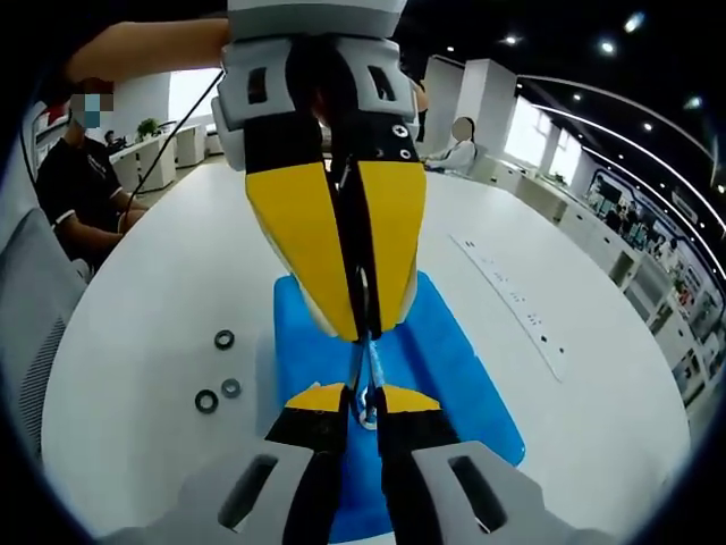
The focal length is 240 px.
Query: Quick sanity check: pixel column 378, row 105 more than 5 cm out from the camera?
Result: yep
